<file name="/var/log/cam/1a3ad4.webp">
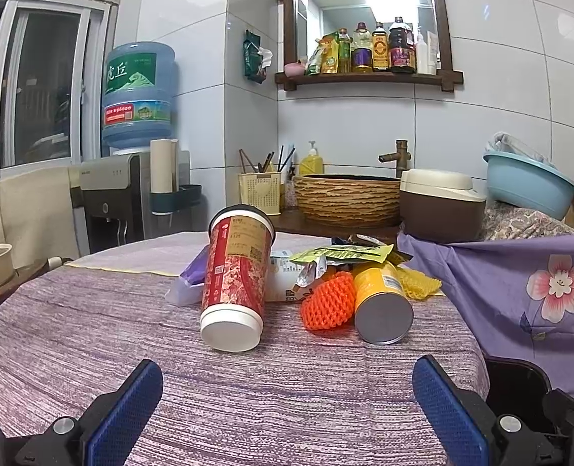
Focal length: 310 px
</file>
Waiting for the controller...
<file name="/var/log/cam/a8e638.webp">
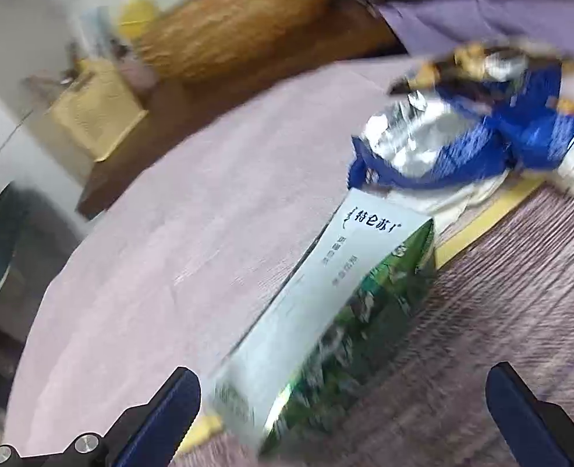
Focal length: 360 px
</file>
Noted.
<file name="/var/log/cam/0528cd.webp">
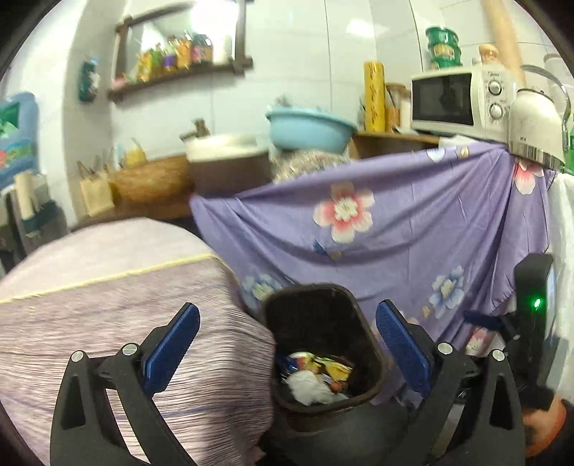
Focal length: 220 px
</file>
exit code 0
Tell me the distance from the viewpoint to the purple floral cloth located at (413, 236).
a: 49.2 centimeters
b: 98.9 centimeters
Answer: a
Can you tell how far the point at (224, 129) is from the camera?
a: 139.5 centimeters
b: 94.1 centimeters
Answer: b
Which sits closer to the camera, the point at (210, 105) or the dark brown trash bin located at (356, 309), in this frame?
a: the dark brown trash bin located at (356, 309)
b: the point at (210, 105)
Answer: a
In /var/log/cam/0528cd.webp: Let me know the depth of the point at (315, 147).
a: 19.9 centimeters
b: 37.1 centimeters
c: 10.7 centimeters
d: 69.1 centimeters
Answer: d
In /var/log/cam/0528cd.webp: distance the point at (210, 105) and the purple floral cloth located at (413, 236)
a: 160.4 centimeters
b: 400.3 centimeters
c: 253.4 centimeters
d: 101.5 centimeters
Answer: d
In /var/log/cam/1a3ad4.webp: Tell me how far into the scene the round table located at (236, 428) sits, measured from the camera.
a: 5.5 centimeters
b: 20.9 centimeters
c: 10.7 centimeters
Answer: b
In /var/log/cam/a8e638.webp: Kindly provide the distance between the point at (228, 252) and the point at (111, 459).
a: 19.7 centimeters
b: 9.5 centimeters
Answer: a
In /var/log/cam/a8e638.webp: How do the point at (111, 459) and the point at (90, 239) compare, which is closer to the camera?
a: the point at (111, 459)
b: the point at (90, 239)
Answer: a
